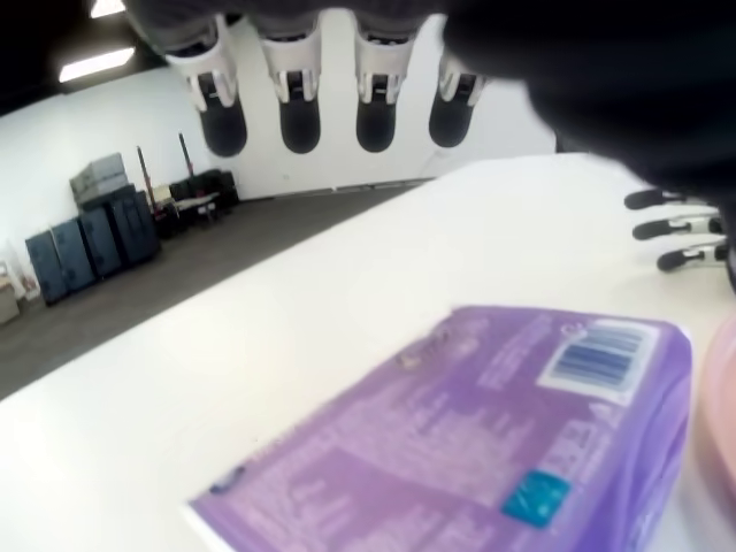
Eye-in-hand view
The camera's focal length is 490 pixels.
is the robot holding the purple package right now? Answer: No, it's lying on the table.
How far away from the viewer does point column 232, row 531 sit? Answer: 9 cm or so.
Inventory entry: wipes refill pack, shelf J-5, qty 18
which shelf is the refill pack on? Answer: Shelf J-5
Point column 280, row 520 — depth? Answer: About 9 cm.
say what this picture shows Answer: A purple plastic package with a barcode lies on a white table, seen from a robot's wrist with dark-tipped fingers at the top of the frame.
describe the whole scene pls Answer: A purple package with a white barcode label and a teal square sits on a white table, with part of a pink object at the right edge. Robot fingers with dark tips hang into view from the top, and more show at the right. Behind the table is a room with white walls, a dark grey floor and a stack of dark cases or bins on the left.
What's the camera's distance to the pack at column 483, row 426? Answer: Close to 10 cm.
Estimate how far from the lens point column 307, row 438 is. Answer: Somewhere near 12 cm.
